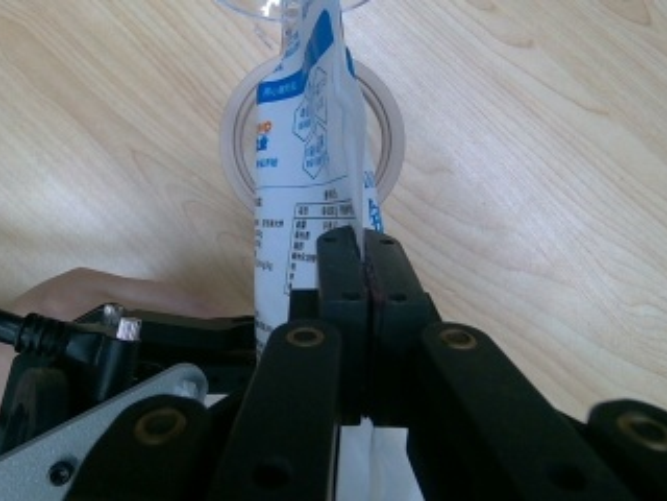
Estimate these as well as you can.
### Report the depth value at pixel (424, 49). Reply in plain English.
Around 28.8 centimeters.

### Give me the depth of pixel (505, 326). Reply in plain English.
The camera is 29.0 centimeters from pixel (505, 326).

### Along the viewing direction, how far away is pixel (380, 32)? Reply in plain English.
I'd say 28.7 centimeters.

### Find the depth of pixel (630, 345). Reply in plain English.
It's about 29.4 centimeters away.

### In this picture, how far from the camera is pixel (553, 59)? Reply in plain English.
Roughly 29.2 centimeters.

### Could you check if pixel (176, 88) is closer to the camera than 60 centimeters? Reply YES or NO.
YES

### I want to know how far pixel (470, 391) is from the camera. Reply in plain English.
6.2 centimeters from the camera.

